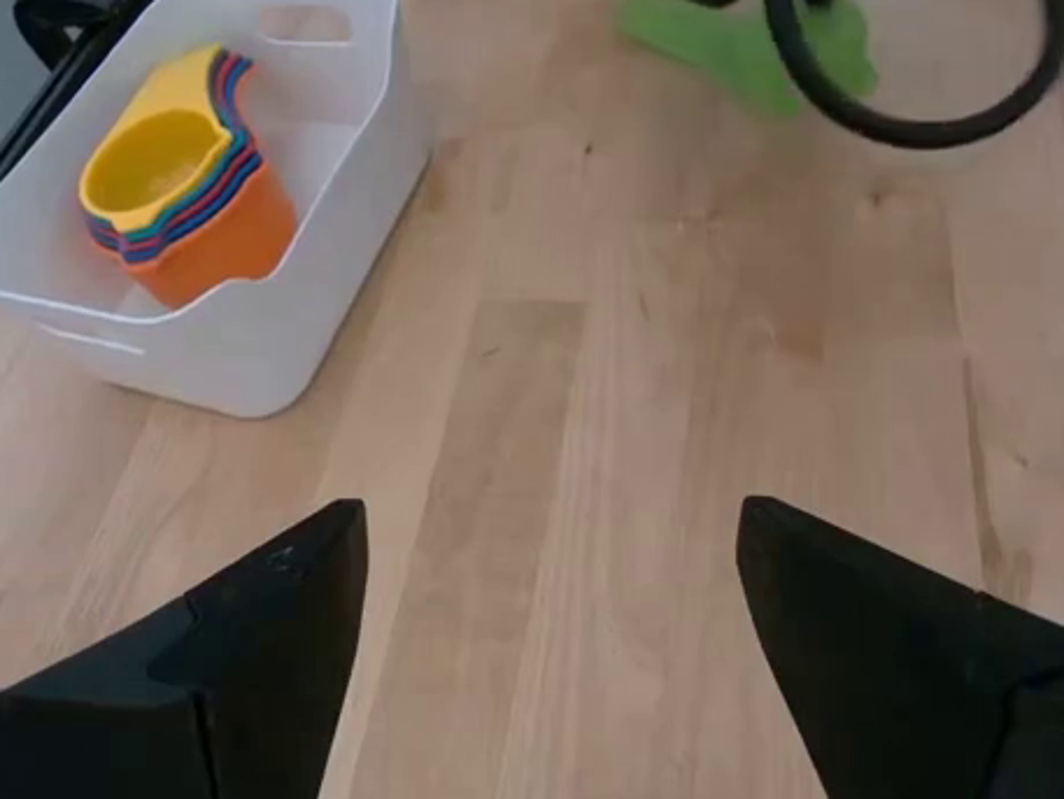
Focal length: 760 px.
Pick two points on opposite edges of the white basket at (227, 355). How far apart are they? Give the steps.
Physical size ≈ 15.3 cm
Opposite edges: (88, 81), (371, 261)
Size in the image = sqrt((371 - 88)^2 + (261 - 81)^2) = 335 px
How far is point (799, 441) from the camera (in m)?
0.266
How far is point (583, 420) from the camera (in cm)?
29.0
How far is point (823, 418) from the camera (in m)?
0.269
